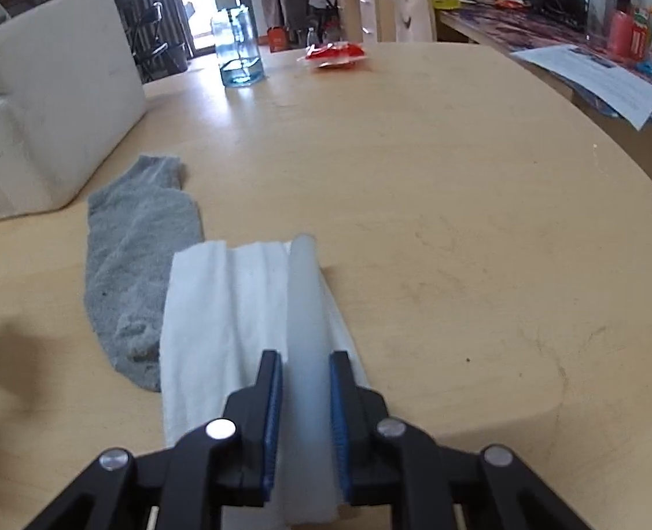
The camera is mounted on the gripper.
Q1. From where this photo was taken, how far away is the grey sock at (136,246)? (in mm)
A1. Around 173 millimeters.

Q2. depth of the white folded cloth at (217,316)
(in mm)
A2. Its depth is about 124 millimeters.

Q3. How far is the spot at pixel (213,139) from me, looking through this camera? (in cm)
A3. Close to 25.7 centimeters.

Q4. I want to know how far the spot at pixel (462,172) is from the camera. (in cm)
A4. The depth is 20.4 centimeters.

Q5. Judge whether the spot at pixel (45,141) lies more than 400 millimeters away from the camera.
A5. No

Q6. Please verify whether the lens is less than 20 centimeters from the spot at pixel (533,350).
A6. Yes

